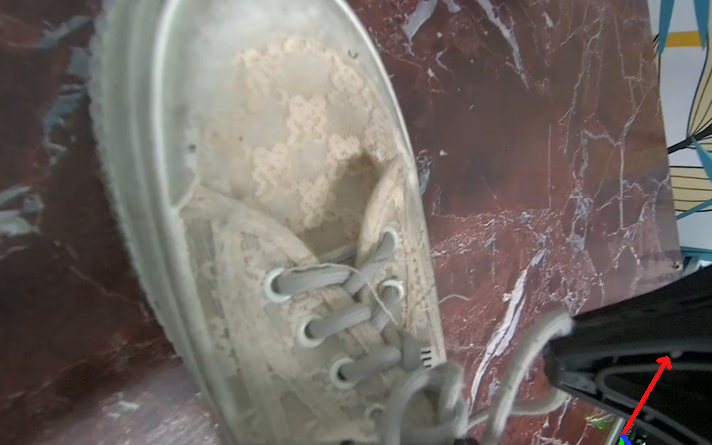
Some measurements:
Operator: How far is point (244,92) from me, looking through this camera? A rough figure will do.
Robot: 10 cm
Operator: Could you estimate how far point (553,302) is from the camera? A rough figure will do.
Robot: 26 cm
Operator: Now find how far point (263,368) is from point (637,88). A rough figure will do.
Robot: 45 cm
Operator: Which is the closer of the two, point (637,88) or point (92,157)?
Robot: Point (92,157)
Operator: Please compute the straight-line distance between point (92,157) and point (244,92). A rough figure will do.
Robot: 6 cm
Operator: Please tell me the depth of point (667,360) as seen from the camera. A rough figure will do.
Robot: 9 cm
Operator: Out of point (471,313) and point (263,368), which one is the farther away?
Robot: Point (471,313)
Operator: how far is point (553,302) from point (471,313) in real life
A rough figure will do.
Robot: 10 cm
